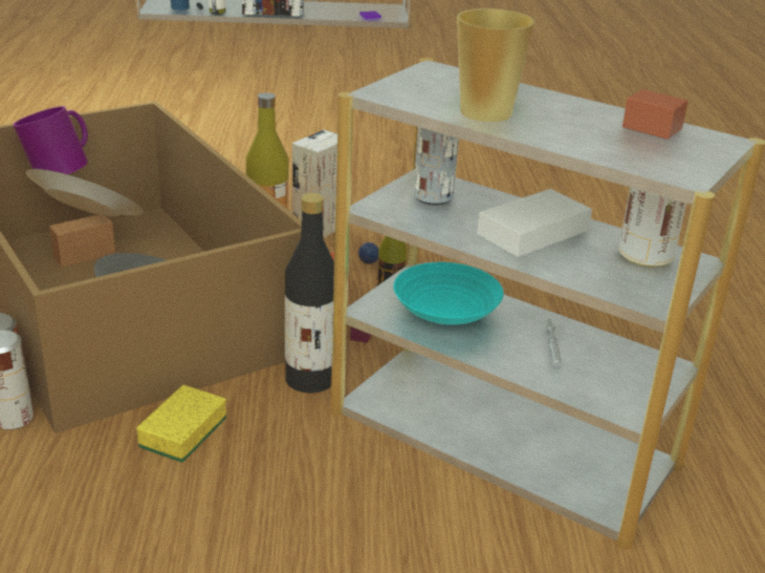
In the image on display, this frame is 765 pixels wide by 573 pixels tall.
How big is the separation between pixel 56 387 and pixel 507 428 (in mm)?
618

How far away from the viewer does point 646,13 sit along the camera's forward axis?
3463mm

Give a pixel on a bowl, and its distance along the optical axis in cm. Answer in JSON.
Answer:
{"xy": [448, 292], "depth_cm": 139.9}

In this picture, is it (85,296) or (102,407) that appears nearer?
(85,296)

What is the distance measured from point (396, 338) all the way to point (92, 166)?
2.737 feet

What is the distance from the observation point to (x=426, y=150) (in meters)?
1.26

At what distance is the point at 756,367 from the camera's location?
1.58 meters

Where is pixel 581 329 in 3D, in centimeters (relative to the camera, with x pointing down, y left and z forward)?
(5.9, -26.9, 133.8)

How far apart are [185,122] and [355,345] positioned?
1.03 meters

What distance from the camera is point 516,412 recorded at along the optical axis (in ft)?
4.68

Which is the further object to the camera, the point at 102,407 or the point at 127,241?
the point at 127,241

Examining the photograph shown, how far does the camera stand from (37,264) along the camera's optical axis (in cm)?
175.6

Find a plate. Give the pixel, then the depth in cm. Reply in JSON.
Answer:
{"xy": [83, 194], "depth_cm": 166.8}

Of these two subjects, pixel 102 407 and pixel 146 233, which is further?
pixel 146 233

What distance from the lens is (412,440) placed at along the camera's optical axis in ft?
4.49

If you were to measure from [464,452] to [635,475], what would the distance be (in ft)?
0.85

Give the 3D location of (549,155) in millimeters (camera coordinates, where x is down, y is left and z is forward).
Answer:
(-142, -180, 1069)

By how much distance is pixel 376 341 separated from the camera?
1597 mm

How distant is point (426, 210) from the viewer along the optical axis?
1.28 metres
